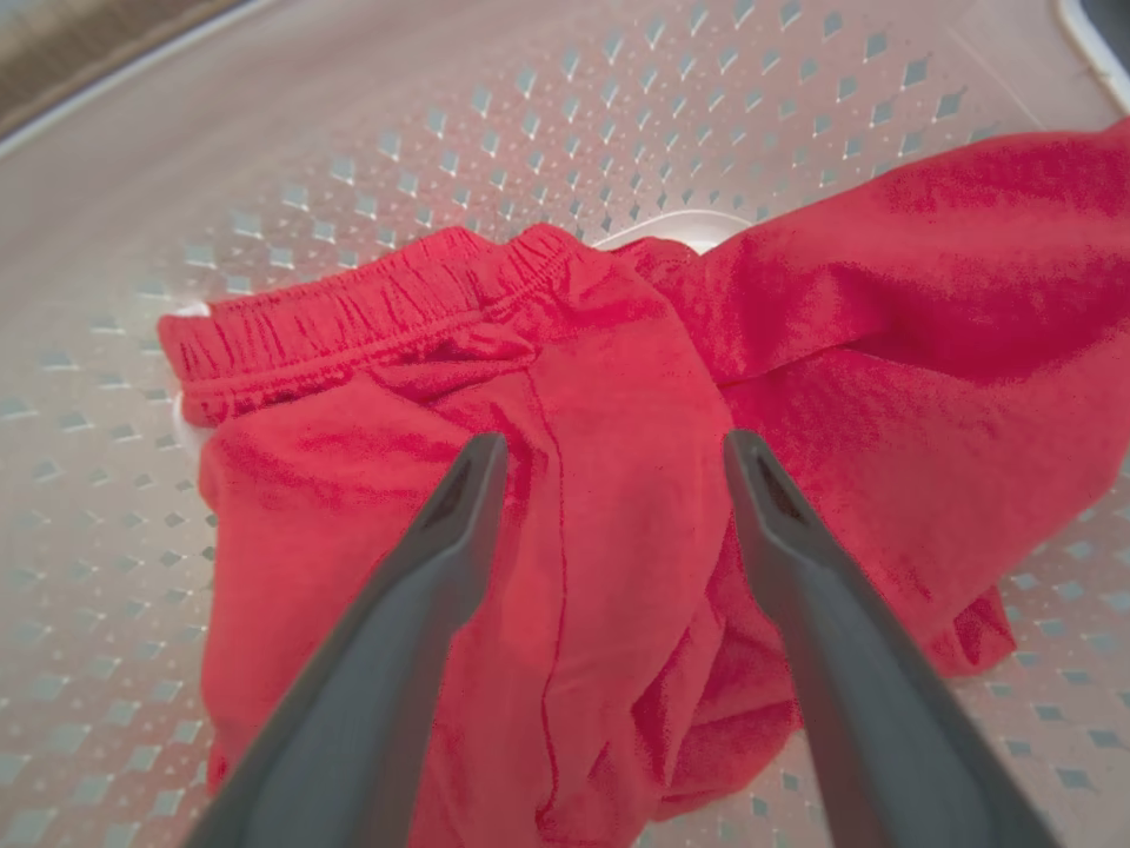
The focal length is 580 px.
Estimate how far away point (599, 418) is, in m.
0.146
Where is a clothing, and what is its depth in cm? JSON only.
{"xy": [823, 340], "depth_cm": 16.1}
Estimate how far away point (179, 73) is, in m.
0.098
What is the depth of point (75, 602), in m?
0.135
